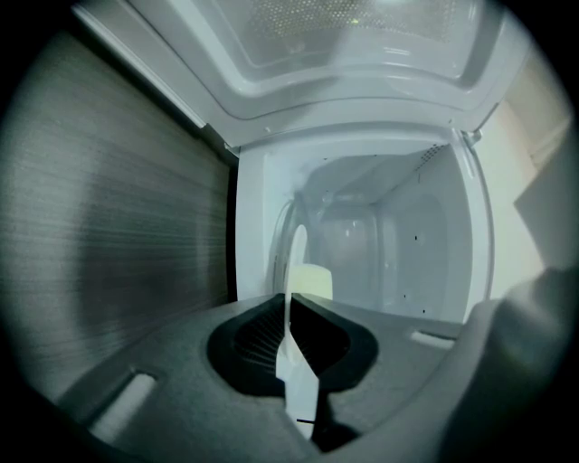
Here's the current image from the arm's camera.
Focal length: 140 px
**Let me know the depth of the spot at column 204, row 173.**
10.8 cm

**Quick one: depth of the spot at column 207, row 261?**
11.2 cm

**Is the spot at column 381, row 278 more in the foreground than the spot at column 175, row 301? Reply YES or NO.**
NO

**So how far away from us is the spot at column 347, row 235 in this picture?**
33.0 cm

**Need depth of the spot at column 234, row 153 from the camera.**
12.0 cm

